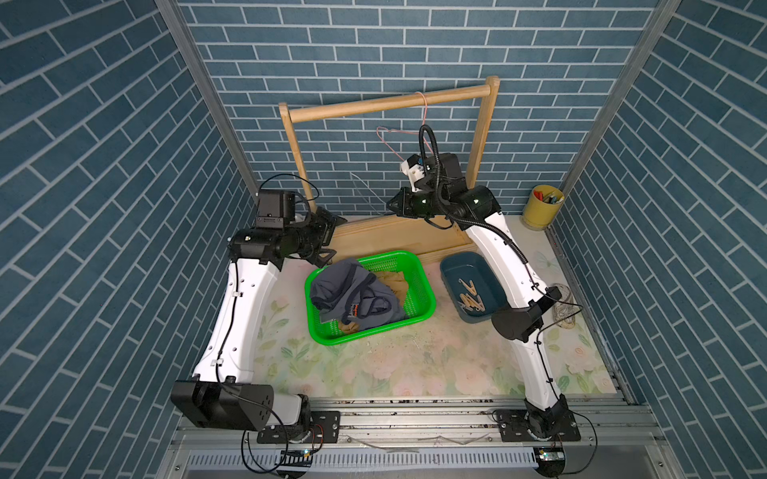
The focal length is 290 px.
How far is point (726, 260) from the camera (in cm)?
59.6
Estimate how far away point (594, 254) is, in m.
1.00
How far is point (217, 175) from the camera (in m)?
0.93
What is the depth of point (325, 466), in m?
0.70
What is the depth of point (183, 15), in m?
0.73
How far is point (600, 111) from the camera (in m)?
0.92
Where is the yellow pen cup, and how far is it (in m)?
(543, 203), 1.113 m
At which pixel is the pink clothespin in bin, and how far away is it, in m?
(481, 306), 0.958 m
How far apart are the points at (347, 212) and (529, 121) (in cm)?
75.8
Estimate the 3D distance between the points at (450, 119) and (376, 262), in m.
0.52
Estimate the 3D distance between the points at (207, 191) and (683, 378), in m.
1.33
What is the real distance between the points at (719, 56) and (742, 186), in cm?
28.2
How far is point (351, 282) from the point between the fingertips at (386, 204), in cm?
26.3
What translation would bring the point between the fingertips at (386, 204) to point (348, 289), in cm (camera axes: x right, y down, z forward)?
-11.2, 23.1, 8.3
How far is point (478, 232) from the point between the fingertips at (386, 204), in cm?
29.1
